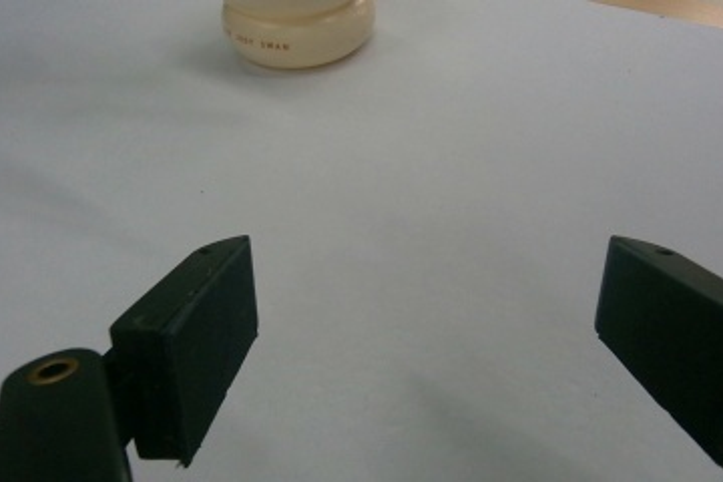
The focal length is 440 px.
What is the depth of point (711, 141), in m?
0.227
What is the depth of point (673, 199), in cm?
20.2
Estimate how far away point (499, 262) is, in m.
0.183
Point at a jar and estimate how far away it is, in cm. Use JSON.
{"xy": [298, 31], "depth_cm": 25.8}
